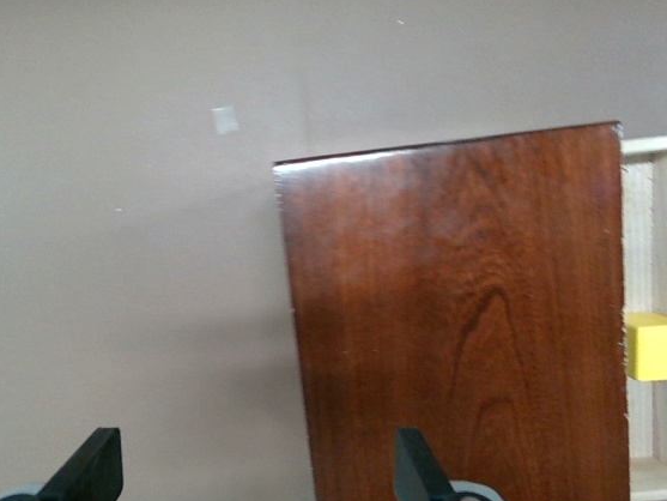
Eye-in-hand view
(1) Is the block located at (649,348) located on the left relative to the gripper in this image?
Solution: no
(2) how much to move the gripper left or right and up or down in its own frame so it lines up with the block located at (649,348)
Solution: 32.6cm to the right, 2.7cm down
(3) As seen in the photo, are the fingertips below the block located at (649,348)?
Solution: yes
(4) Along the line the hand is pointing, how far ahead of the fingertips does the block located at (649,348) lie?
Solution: around 23.7cm
